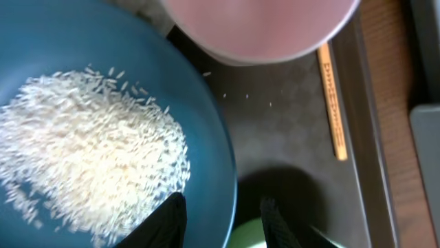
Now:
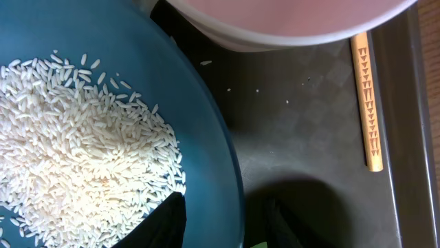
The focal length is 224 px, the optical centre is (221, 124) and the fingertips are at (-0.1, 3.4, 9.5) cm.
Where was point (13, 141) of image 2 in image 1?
[54, 135]
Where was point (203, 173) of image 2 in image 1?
[204, 160]
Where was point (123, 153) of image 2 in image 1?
[140, 145]
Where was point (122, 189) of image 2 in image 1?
[139, 175]
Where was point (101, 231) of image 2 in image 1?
[119, 211]
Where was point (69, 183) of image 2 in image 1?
[96, 169]
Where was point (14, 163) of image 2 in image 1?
[53, 153]
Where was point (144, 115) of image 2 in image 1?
[158, 114]
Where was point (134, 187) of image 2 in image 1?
[148, 173]
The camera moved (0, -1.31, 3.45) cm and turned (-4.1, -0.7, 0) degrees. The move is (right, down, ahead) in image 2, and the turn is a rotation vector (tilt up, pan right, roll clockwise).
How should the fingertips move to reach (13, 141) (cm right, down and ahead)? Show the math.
Same point in image 1: (54, 135)
Lens distortion: small
With the camera's turn undone = (54, 135) rotated by (4.1, 0.7, 0) degrees = (58, 119)
Disparity in x = 58 - 13 = 45 px
Pixels from centre = 58 - 221 = -163 px
Depth = (focal length · move right - pixels from centre · move ahead) / disparity = (224 · 0 - (-163) · 3.45) / 45 = (0 - (-562.35)) / 45 = 562.35 / 45 = 12.5 cm
Right of the camera ≈ -11.8 cm
Down from the camera ≈ 1.0 cm
From the fingertips = (right, down, depth) - fingertips = (-11.8, 1.0, 12.5) - (-0.1, 3.4, 9.5) = (-11.7, -2.4, 3.0) cm
Between the fingers? no
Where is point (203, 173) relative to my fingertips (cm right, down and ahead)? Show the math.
Same point in image 1: (204, 160)
Lens distortion: small
With the camera's turn undone = (204, 160) rotated by (4.1, 0.7, 0) degrees = (207, 144)
Disparity in y = 144 - 173 = -29 px
Pixels from centre = 144 - 124 = 20 px
Depth = (focal length · move down - pixels from centre · move ahead) / disparity = (224 · (-1.31) - 20 · 3.45) / (-29) = (-293.44 - 69) / (-29) = -362.44 / (-29) = 12.5 cm
Right of the camera = (x - centre x) · depth / focal length = (203 - 221) · 12.5 / 224 = -1.0 cm
Down from the camera = (y - centre y) · depth / focal length = (173 - 124) · 12.5 / 224 = 2.7 cm
From the fingertips = (right, down, depth) - fingertips = (-1.0, 2.7, 12.5) - (-0.1, 3.4, 9.5) = (-0.9, -0.7, 3.0) cm
Between the fingers? no
